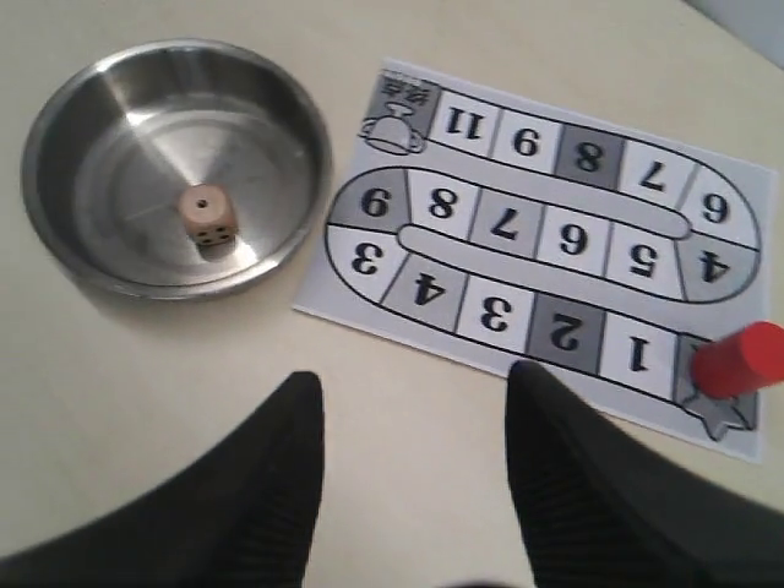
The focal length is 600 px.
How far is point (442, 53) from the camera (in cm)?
46.6
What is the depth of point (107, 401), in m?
0.35
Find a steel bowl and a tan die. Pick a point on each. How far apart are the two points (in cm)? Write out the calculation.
Steel bowl: pixel (135, 148), depth ≈ 40.7 cm
Tan die: pixel (203, 218), depth ≈ 36.1 cm
Difference in the image plane ≈ 7.8 cm
Depth difference = 40.7 - 36.1 = 4.6 cm
Total distance = √(difference in the image plane² + depth difference²) = √(7.8² + 4.6²) = 9.1 cm
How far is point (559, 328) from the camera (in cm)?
38.7
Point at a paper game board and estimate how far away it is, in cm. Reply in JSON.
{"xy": [539, 234], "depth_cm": 41.3}
